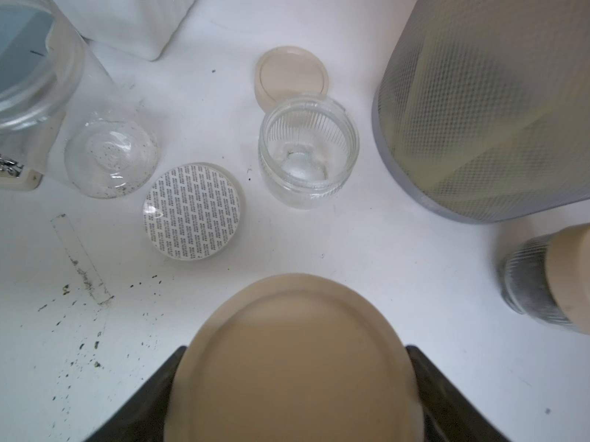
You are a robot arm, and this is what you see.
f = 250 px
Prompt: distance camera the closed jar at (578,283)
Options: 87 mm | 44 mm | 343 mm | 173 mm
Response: 173 mm

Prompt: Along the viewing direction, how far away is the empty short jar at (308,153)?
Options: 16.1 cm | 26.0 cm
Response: 26.0 cm

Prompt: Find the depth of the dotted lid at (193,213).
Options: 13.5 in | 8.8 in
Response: 8.8 in

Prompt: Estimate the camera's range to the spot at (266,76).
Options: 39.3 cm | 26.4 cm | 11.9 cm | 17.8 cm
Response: 26.4 cm

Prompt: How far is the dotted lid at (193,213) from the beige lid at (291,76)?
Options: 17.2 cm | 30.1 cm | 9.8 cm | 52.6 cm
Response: 17.2 cm

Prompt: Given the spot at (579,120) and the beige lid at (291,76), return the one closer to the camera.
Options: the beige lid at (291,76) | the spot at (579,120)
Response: the spot at (579,120)

